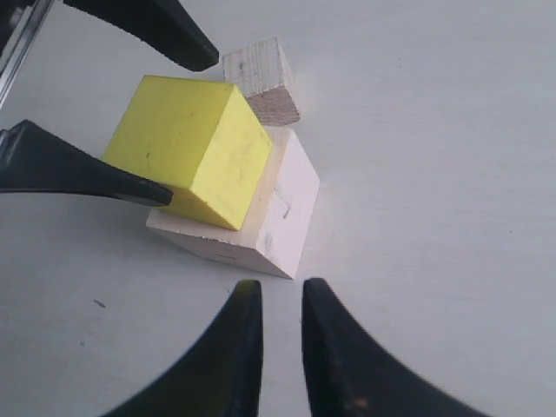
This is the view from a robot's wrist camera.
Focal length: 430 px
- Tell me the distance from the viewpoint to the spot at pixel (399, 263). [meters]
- Around 0.293 meters.
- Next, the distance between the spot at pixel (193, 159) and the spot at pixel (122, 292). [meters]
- Around 0.206 meters.
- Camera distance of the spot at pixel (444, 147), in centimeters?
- Around 31.5 centimeters.
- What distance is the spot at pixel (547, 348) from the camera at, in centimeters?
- Around 24.7 centimeters.
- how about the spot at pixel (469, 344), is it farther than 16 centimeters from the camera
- Yes.
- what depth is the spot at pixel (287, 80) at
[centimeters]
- Around 33.9 centimeters.
